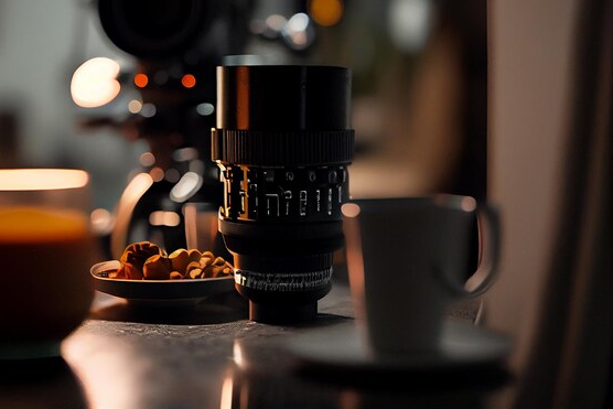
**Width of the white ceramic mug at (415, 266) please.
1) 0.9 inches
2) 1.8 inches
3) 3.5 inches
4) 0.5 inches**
3) 3.5 inches

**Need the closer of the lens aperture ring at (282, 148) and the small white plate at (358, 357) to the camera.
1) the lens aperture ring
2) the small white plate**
2) the small white plate

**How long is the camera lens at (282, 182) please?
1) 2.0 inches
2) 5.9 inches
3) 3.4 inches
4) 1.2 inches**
2) 5.9 inches

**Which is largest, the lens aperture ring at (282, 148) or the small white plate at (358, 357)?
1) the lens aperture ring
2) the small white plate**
2) the small white plate

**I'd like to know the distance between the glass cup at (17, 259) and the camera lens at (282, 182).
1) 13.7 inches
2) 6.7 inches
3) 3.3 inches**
2) 6.7 inches

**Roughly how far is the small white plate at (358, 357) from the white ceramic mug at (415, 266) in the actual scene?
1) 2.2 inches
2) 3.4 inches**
1) 2.2 inches

